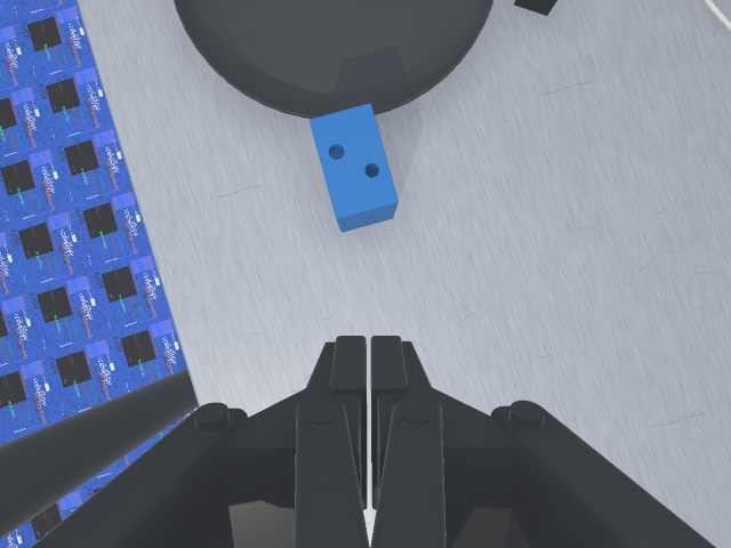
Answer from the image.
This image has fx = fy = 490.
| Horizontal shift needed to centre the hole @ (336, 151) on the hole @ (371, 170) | 26 millimetres |
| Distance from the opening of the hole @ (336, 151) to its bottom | 12 millimetres |
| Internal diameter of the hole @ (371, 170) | 10 millimetres |
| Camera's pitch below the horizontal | 88 degrees |
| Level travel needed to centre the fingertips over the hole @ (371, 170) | 101 millimetres |
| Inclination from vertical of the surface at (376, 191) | 90 degrees |
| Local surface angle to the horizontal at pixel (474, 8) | 35 degrees |
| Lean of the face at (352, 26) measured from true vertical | 90 degrees |
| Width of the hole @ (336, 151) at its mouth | 10 millimetres |
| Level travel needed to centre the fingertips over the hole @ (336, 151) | 115 millimetres |
